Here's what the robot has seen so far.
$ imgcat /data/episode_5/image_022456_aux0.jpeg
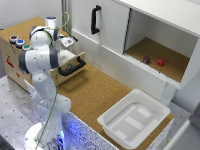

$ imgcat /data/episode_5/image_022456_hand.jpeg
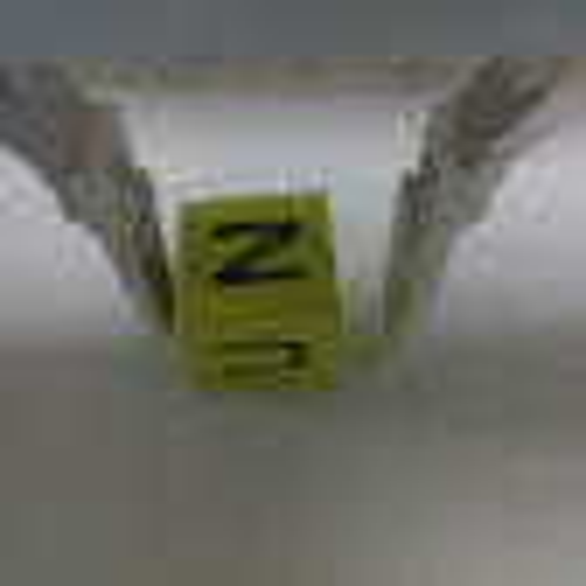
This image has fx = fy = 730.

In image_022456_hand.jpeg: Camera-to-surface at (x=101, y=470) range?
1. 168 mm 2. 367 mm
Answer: 1.
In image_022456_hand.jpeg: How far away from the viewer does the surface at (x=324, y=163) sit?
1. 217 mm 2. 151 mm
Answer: 1.
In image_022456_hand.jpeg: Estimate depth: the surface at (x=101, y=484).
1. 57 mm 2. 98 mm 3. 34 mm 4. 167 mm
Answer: 4.
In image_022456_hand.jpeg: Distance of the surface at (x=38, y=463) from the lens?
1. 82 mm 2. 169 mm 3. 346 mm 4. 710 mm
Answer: 2.
